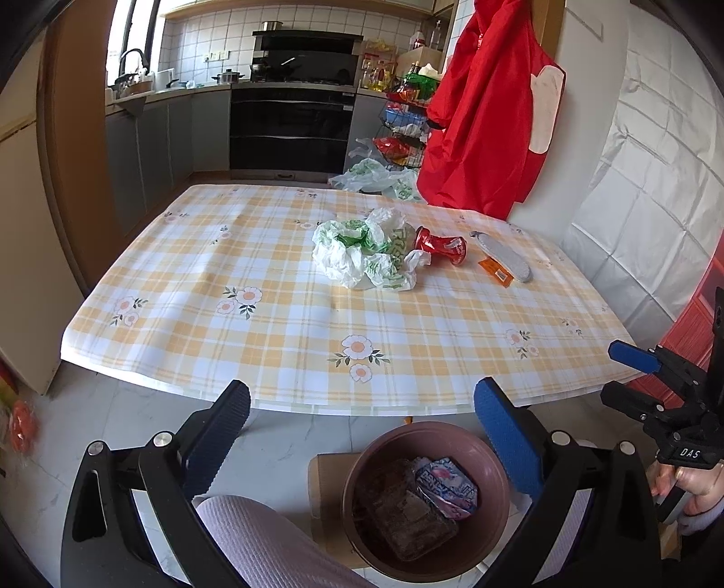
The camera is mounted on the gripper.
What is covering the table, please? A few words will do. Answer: A yellow and white checked tablecloth with flowers
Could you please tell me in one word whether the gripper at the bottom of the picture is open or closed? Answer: Open
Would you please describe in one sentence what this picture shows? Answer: A gripper with blue pads is held in front of a table with a crumpled plastic bag, a red can and a few other small items on it, with a bin below and a stove and cabinets in the background.
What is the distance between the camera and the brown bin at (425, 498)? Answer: From the viewpoint of this photo, the brown bin at (425, 498) is 38.4cm away.
